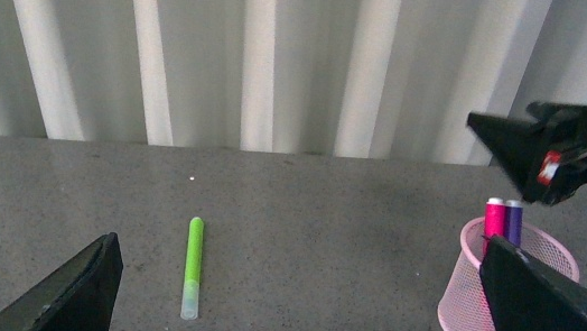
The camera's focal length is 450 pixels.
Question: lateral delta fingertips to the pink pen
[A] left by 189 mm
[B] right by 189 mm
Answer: B

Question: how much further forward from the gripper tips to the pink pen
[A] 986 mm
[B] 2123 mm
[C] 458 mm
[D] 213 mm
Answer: D

